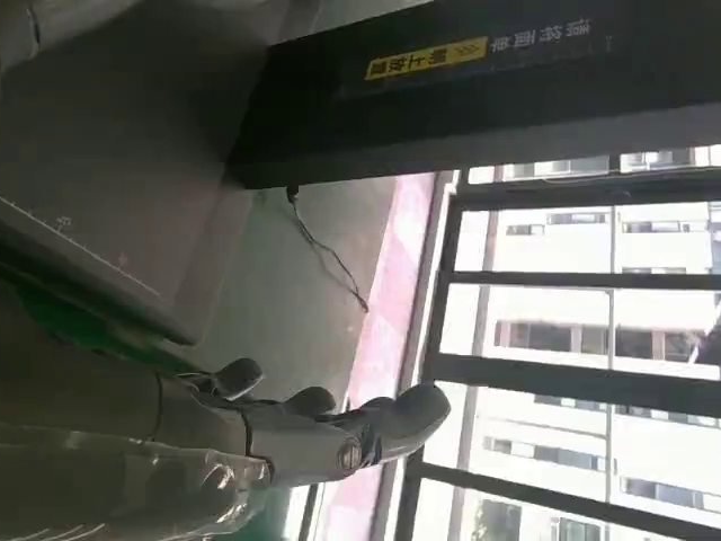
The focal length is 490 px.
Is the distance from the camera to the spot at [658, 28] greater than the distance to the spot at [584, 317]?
no
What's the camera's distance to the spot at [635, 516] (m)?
1.84 meters
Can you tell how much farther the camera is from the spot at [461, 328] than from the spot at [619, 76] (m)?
2.22 meters
